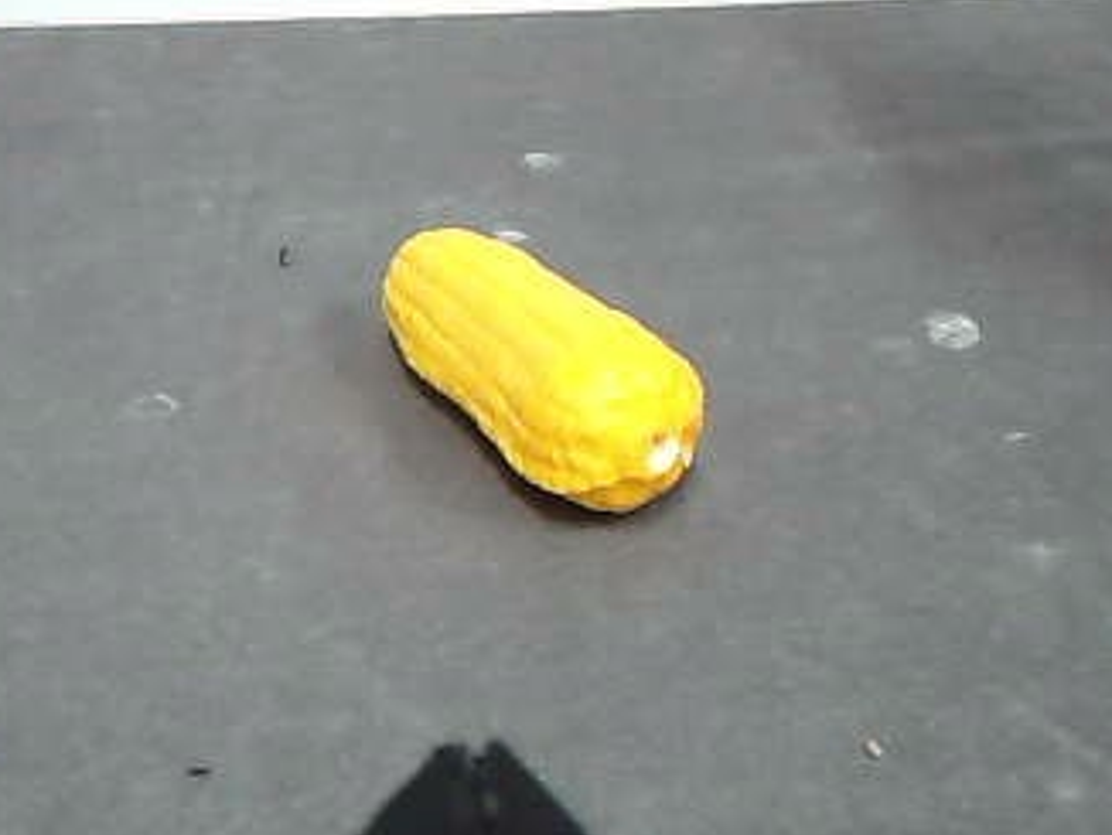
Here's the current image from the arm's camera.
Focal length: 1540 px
Q: depth of the corn
Use cm.
A: Somewhere near 35.5 cm.
Q: width check, the corn vs 2 cm: is it wider
Reply YES or NO.
A: YES
